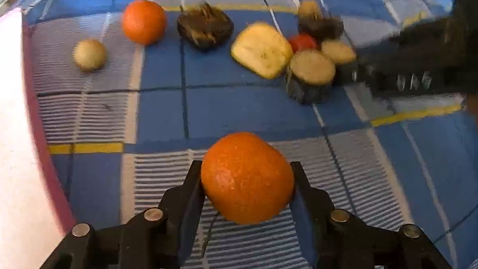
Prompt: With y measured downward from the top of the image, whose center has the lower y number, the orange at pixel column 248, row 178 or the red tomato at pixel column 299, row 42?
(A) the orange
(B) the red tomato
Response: B

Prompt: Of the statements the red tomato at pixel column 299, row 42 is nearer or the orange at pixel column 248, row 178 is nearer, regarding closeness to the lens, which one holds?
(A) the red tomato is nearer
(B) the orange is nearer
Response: B

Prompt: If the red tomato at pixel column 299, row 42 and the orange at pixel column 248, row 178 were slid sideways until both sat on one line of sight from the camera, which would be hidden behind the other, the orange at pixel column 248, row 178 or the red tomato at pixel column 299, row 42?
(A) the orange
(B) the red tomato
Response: B

